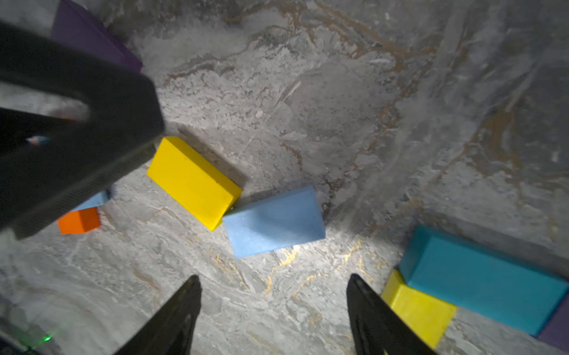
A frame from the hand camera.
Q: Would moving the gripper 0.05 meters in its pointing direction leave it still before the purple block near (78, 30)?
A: Yes
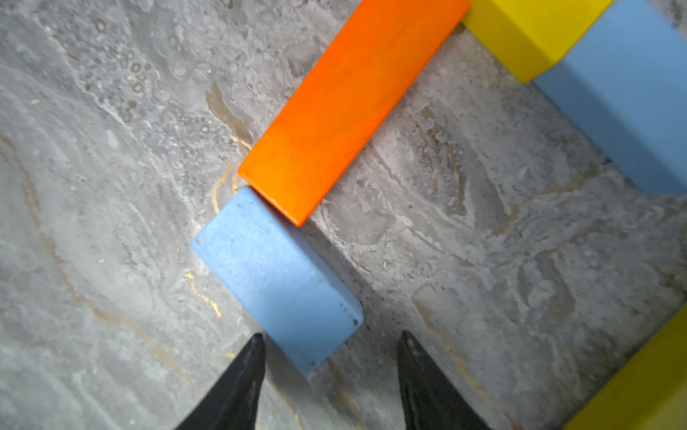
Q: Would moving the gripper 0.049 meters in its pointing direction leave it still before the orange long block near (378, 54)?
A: No
